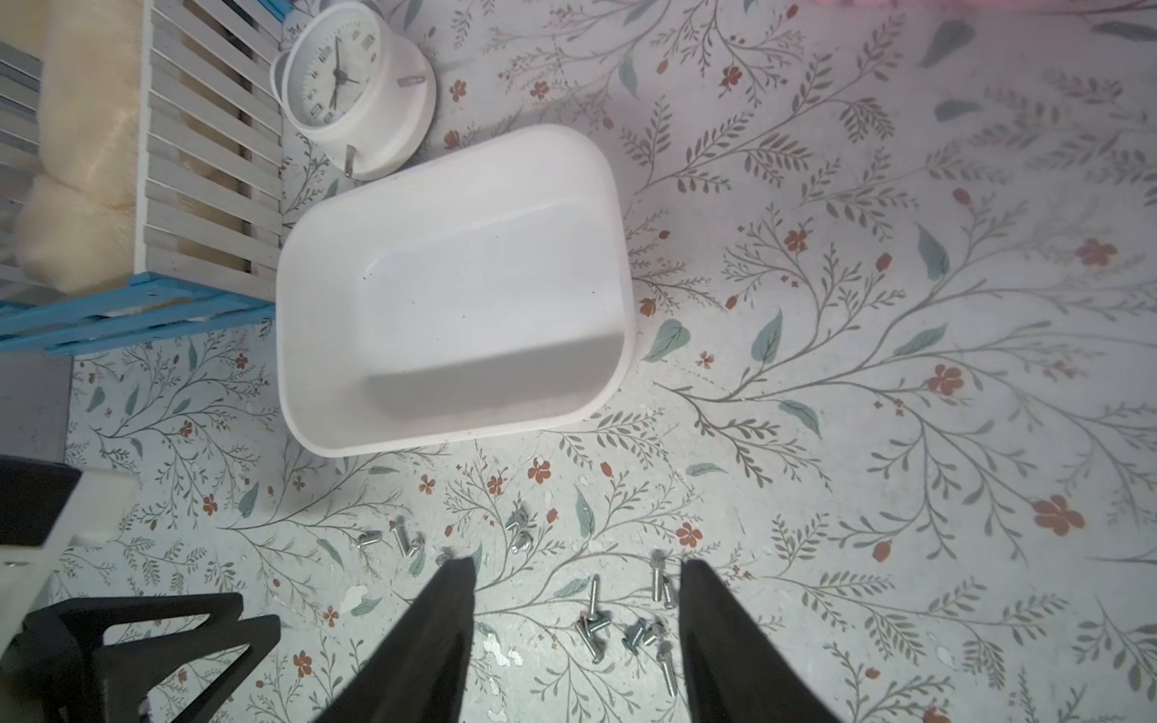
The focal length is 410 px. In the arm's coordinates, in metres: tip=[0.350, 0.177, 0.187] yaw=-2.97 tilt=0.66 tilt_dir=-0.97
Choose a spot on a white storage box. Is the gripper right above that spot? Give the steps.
White storage box: at (451, 282)
Spot straight below the gripper: (659, 474)
Error right in the picture ≈ -0.157 m
Error up in the picture ≈ 0.130 m
Picture right, in the arm's axes = (cos(yaw), sin(yaw)) = (cos(-2.97), sin(-2.97)) = (-0.985, -0.171)
Picture up, in the arm's axes = (-sin(yaw), cos(yaw)) = (0.171, -0.985)
Move = error right * picture right + error up * picture up = -0.157 * (-0.985, -0.171) + 0.130 * (0.171, -0.985) = (0.177, -0.101) m
Target = tip + move = (0.350, 0.177) + (0.177, -0.101) = (0.527, 0.076) m
Distance to move = sqrt(0.177^2 + (-0.101)^2) = 0.204 m
Lined up (within 0.02 m)? 0.204 >= 0.02, so no
